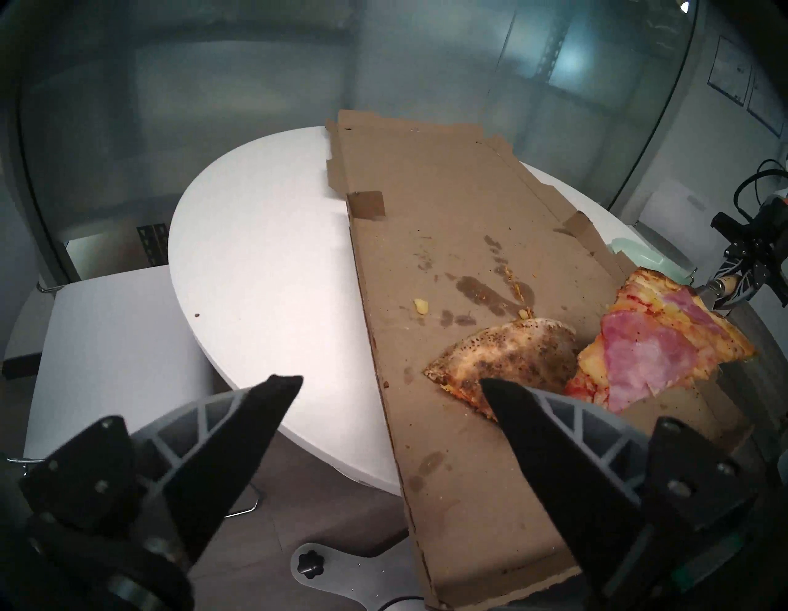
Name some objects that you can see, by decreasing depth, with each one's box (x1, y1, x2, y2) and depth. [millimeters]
- light green plastic container: [609, 238, 692, 285]; 535 mm
- folded pizza slice: [424, 318, 579, 420]; 277 mm
- folded pizza slice: [565, 268, 755, 412]; 166 mm

